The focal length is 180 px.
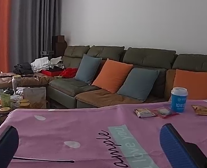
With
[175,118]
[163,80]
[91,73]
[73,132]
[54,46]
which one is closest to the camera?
[73,132]

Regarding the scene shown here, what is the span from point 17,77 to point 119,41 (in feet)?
5.086

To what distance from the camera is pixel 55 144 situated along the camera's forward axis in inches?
13.57

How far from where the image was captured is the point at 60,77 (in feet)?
8.663

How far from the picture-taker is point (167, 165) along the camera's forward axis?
11.17 inches

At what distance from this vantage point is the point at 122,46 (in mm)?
2553

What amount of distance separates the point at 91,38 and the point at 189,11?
6.025 ft

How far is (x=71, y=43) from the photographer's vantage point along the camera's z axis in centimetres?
360.3

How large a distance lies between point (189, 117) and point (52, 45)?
371.2cm

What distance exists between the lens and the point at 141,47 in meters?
2.316

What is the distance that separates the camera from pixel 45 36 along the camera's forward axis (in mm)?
3741

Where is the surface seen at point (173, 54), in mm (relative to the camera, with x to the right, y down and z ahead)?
(780, -321, 1818)

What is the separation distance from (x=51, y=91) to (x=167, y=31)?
1741 mm

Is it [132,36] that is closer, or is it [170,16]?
[170,16]

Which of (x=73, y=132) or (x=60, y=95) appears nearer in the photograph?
(x=73, y=132)

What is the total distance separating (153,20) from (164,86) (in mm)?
918

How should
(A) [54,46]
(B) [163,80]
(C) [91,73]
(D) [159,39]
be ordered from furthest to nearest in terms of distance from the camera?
1. (A) [54,46]
2. (C) [91,73]
3. (D) [159,39]
4. (B) [163,80]

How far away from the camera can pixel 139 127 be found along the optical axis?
1.463 feet

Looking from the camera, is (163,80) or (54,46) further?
(54,46)

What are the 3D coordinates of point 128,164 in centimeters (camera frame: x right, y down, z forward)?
(4.7, 14.6, 29.2)

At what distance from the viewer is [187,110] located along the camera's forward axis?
0.562 m

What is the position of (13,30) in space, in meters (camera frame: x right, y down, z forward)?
(-1.904, -1.137, 3.260)

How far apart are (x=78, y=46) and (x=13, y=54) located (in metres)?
1.502
